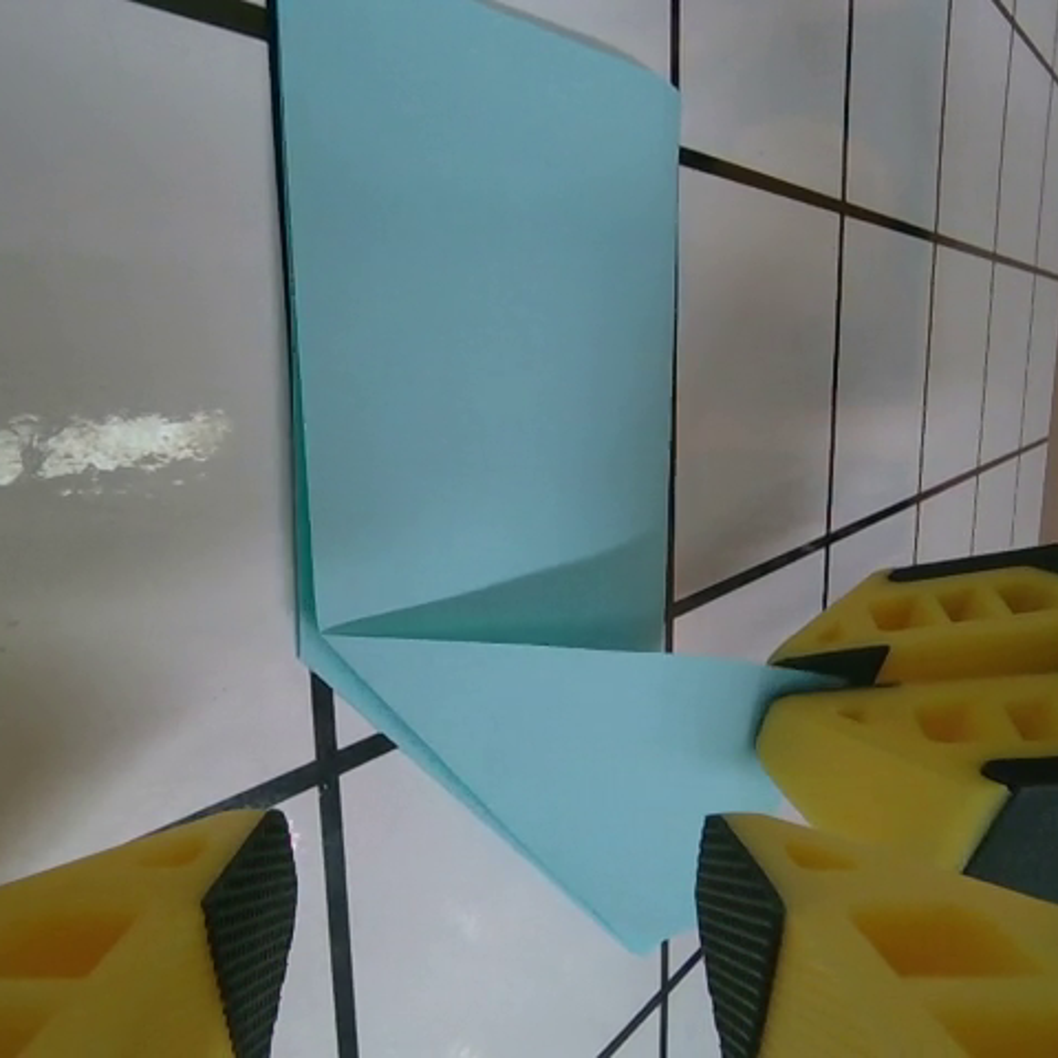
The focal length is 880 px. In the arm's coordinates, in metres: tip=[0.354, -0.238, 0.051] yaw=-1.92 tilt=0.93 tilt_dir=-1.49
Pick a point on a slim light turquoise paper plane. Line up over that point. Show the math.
Slim light turquoise paper plane: pixel (479, 164)
Spot straight below the gripper: (266, 760)
Gap right in the picture ~ 0.042 m
Gap up in the picture ~ 0.088 m
Picture right, in the arm's axes = (cos(yaw), sin(yaw)) = (cos(-1.92), sin(-1.92)) = (-0.342, -0.940)
Picture up, in the arm's axes = (-sin(yaw), cos(yaw)) = (0.940, -0.342)
Move = gap right * picture right + gap up * picture up = 0.042 * (-0.342, -0.940) + 0.088 * (0.940, -0.342) = (0.068, -0.070) m
Goal = tip + move = (0.354, -0.238) + (0.068, -0.070) = (0.422, -0.308) m
Length of the move = sqrt(0.068**2 + (-0.070)**2) = 0.098 m
Lined up already (within 0.02 m)? 0.098 >= 0.02, so no
